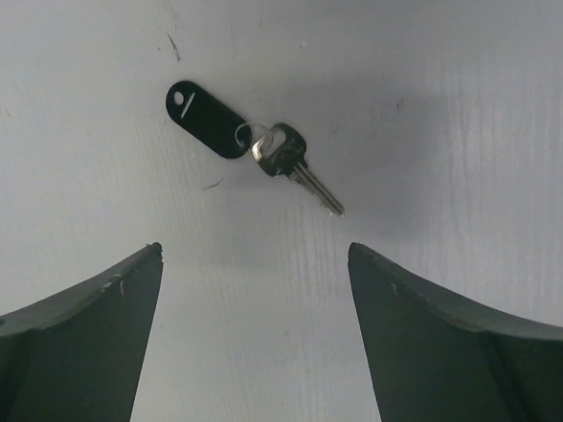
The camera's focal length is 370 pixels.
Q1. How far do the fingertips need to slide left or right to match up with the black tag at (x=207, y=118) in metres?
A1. Left 0.023 m

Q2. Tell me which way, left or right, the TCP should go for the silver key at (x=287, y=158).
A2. Right

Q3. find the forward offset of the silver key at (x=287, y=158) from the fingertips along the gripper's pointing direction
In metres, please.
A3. Around 0.050 m

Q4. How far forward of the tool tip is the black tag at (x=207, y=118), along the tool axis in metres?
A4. Around 0.068 m

